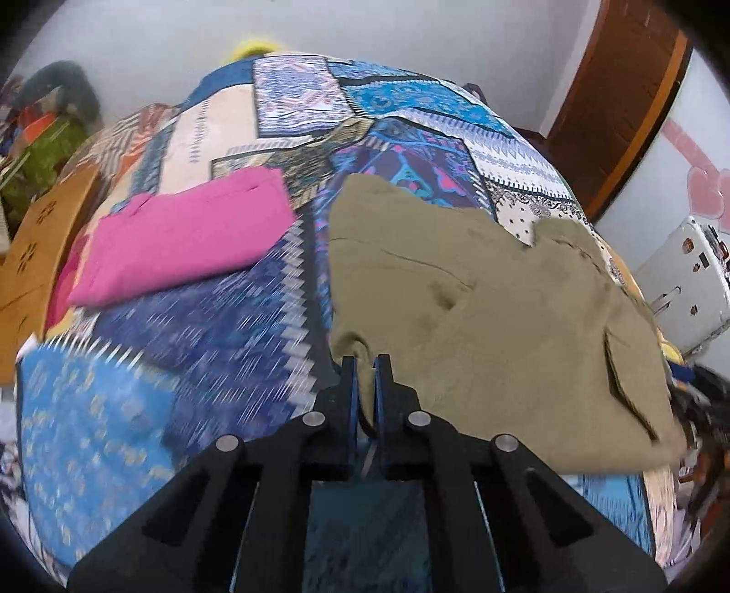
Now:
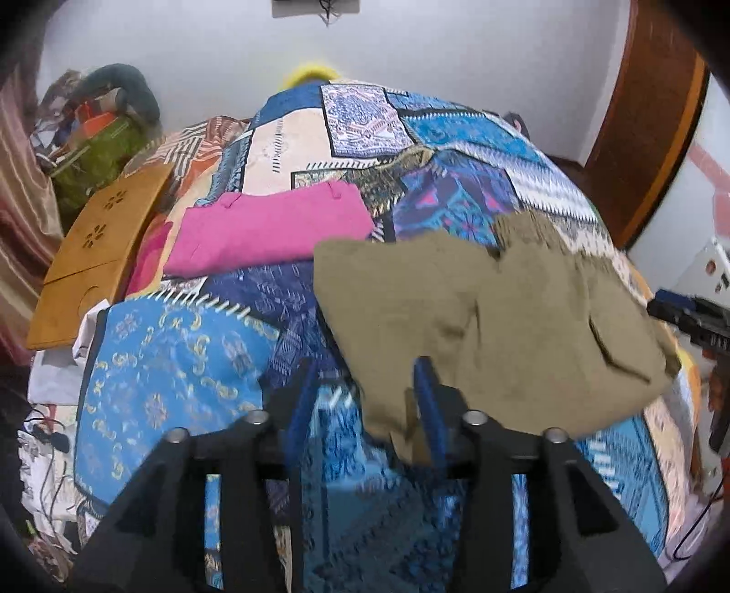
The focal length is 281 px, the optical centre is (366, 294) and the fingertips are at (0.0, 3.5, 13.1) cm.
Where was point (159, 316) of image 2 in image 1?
[61, 367]
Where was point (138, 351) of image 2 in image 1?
[52, 409]
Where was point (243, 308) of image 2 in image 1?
[135, 353]
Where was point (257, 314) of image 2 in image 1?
[151, 360]
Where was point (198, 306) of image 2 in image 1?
[89, 356]
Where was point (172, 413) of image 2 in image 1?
[88, 482]
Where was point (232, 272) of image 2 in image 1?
[131, 302]
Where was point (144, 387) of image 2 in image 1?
[62, 451]
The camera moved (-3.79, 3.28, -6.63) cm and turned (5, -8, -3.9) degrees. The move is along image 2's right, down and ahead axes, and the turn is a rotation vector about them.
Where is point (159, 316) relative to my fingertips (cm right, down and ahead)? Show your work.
In image 1: (61, 367)
Lens distortion: too large to triangulate
Depth ≈ 20.2 cm
Right of the camera ≈ -18.6 cm
Down from the camera ≈ 2.0 cm
Offset = (right, down, depth) - fingertips = (-18.6, 2.0, 20.2) - (0.0, 3.5, 13.1) = (-18.6, -1.5, 7.1) cm
Between the fingers? no
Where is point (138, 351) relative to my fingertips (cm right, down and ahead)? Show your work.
In image 1: (52, 409)
Lens distortion: too large to triangulate
Depth ≈ 18.4 cm
Right of the camera ≈ -20.2 cm
Down from the camera ≈ 5.1 cm
Offset = (right, down, depth) - fingertips = (-20.2, 5.1, 18.4) - (0.0, 3.5, 13.1) = (-20.2, 1.6, 5.3) cm
Between the fingers? no
